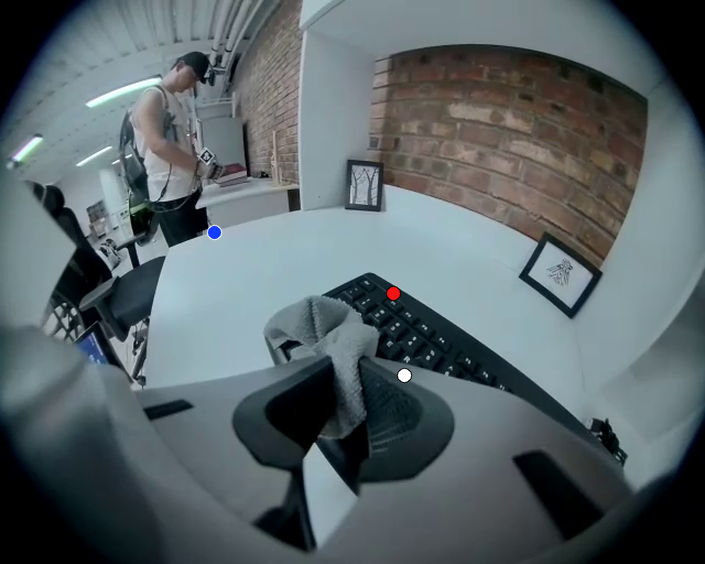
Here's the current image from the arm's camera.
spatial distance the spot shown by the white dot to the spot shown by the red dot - 11 cm
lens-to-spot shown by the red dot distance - 18 cm
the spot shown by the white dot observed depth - 8 cm
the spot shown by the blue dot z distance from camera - 33 cm
